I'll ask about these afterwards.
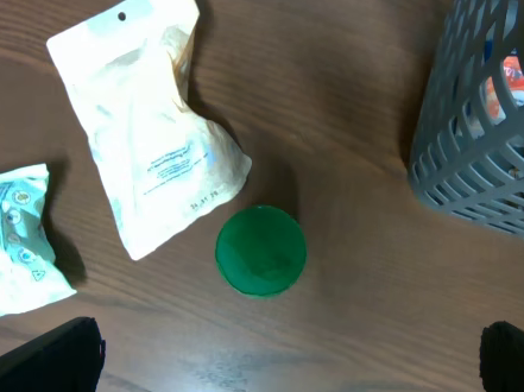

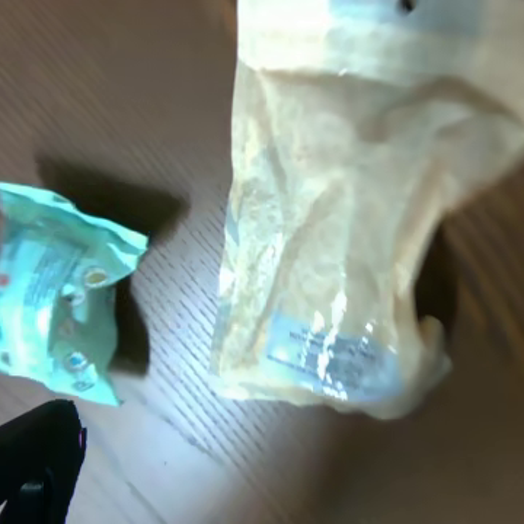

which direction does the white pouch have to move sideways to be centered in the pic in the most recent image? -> left
